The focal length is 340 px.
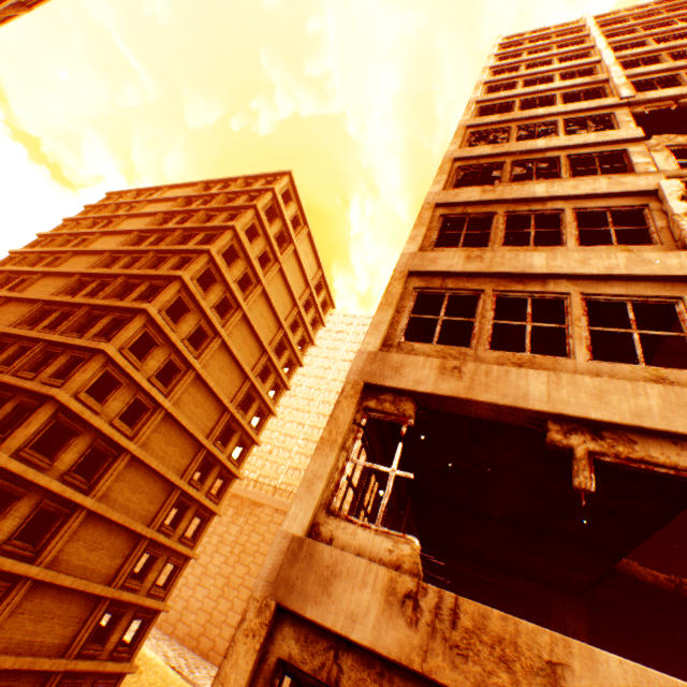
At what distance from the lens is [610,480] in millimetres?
5531

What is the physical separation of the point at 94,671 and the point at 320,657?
80.9 feet

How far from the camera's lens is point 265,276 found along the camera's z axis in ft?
93.5

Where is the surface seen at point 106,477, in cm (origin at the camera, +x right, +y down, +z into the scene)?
(-1248, 705, 1811)

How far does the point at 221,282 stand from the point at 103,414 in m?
11.0

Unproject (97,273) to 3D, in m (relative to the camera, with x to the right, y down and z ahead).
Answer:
(-17.30, -4.94, 24.12)

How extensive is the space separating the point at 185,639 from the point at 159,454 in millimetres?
36785

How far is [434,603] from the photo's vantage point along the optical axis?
337 cm

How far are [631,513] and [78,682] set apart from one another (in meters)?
26.8

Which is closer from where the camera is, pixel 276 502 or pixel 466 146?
pixel 466 146

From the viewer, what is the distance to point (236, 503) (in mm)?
52438

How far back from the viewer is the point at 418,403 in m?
5.18

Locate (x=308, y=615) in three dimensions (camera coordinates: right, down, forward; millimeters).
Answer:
(-360, 2807, 3543)

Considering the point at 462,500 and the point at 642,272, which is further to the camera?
the point at 462,500

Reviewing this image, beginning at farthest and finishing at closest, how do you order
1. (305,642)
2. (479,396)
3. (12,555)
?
(12,555) → (479,396) → (305,642)

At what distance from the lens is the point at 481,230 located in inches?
372

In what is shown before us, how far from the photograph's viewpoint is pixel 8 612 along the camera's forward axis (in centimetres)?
1482

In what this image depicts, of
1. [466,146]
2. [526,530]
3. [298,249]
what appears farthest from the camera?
[298,249]

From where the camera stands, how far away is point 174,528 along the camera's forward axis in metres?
22.8

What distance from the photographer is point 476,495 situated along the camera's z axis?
7.76m

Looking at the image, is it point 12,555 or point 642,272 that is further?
point 12,555

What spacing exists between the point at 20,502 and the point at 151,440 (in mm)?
6253

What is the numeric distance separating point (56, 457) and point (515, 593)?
2044 cm
